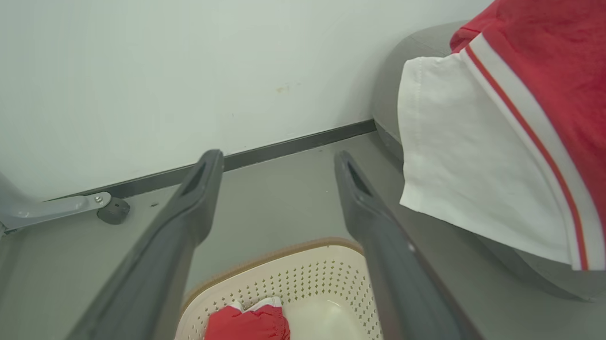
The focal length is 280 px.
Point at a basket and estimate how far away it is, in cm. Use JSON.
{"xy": [312, 273], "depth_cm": 44.5}
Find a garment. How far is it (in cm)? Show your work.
Position in the image: (255, 326)
Endpoints: (208, 319), (286, 319)
Size in pixels = 286 − 208 = 78 px
True size ≈ 11.9 cm
Depth = focal length × true size / size in pixels = 280 × 11.9 / 78 = 42.7 cm
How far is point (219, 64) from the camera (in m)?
0.57
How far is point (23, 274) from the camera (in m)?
0.52
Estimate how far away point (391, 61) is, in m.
0.64
